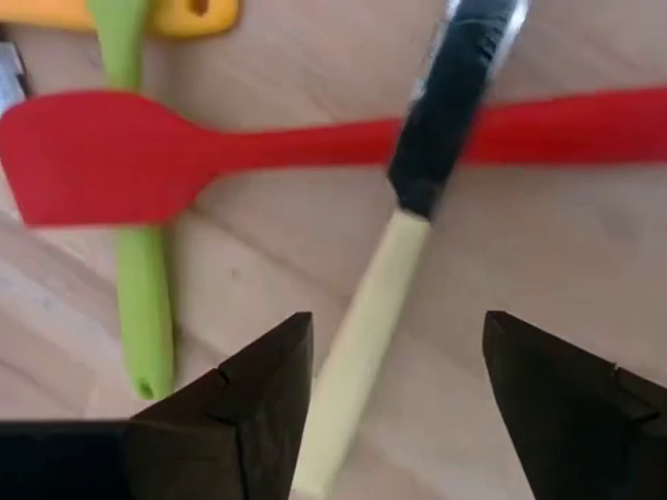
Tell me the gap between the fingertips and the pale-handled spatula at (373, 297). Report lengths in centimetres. 2.5 centimetres
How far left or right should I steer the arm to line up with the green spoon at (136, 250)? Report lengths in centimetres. Left 8.4 centimetres
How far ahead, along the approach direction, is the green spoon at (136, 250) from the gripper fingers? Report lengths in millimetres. 45 millimetres
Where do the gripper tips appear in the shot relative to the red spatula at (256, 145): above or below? Below
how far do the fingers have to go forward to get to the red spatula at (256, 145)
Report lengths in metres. 0.033 metres
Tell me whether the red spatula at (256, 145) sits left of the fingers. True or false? True
